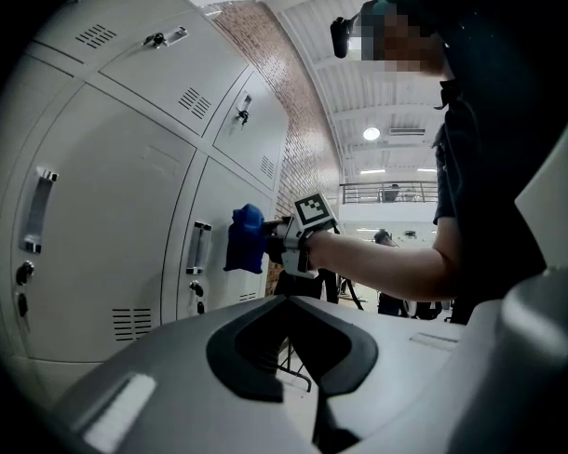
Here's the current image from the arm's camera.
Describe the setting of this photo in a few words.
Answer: Indoors, in a large room with a high ceiling
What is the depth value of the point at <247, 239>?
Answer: Around 0.28 m.
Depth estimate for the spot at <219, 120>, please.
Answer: Around 0.28 m.
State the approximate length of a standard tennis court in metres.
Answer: A standard tennis court is about 23.8 metres long.
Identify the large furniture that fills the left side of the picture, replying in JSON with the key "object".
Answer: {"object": "lockers"}
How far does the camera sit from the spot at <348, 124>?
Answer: Around 3.39 m.
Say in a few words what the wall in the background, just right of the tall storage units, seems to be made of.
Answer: Brick
